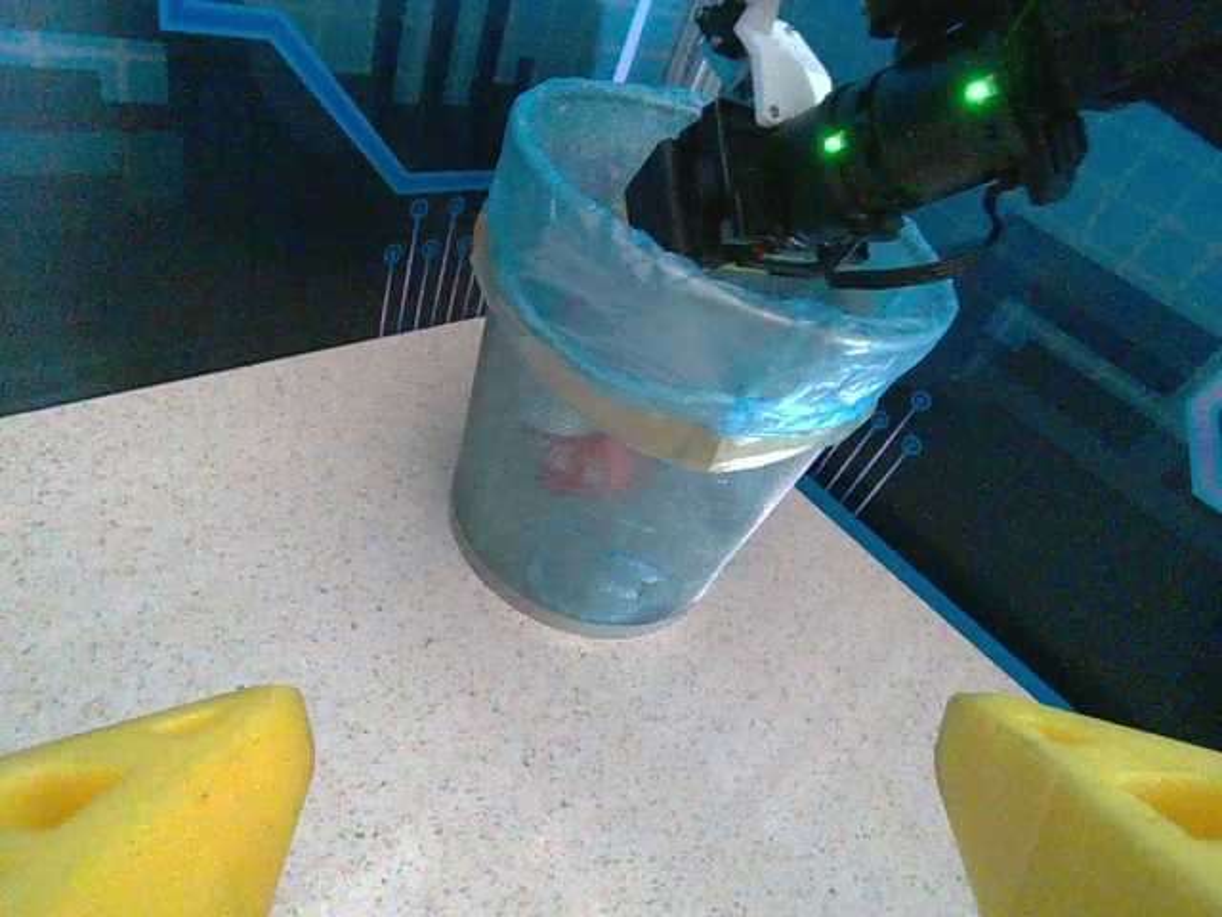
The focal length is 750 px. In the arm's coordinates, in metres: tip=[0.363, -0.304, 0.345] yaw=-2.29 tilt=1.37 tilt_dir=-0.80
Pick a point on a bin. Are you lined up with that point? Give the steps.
Bin: at (655, 396)
Going straight down, the gripper lands: below the image
Gap right in the image ~ 0.054 m
Gap up in the image ~ 0.237 m
Image right, in the arm's axes = (cos(yaw), sin(yaw)) = (cos(-2.29), sin(-2.29)) = (-0.659, -0.752)
Image up, in the arm's axes = (-sin(yaw), cos(yaw)) = (0.752, -0.659)
Move = gap right * image right + gap up * image up = 0.054 * (-0.659, -0.752) + 0.237 * (0.752, -0.659) = (0.143, -0.197) m
Target = tip + move = (0.363, -0.304) + (0.143, -0.197) = (0.506, -0.501) m
Distance to move = sqrt(0.143**2 + (-0.197)**2) = 0.243 m
Lined up (within 0.02 m)? 0.243 >= 0.02, so no
